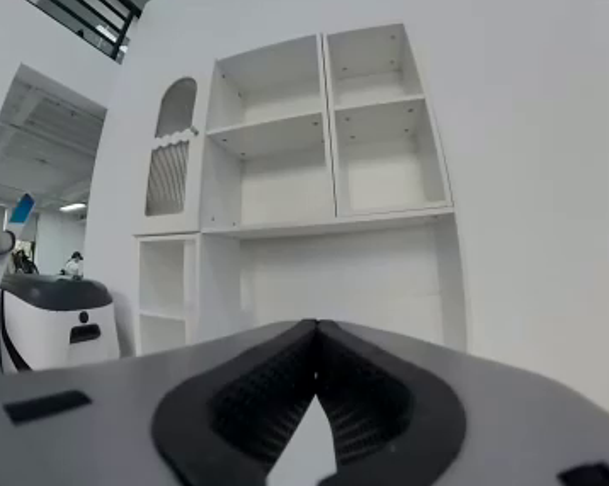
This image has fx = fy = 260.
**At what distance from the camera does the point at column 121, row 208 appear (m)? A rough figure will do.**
1.33

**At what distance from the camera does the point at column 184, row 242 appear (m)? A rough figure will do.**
0.77

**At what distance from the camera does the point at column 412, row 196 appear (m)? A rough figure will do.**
0.80

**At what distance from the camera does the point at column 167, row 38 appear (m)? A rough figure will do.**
1.36

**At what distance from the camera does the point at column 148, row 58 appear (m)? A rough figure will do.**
1.41

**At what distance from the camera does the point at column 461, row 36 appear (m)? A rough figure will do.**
0.72

